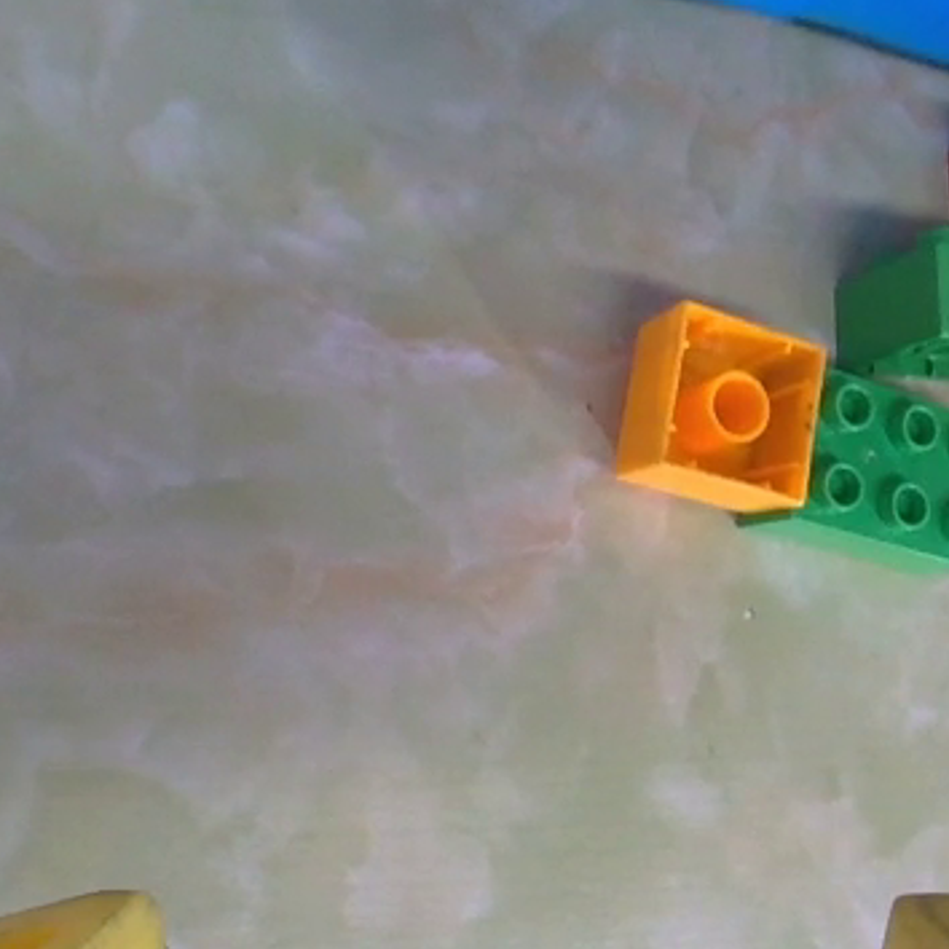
how far do I still have to push forward to be even with the orange brick near 719,403
Report lengths in cm.
12.3 cm

How far should the hand move laterally to line up with the orange brick near 719,403, in cm?
Right: 3.7 cm

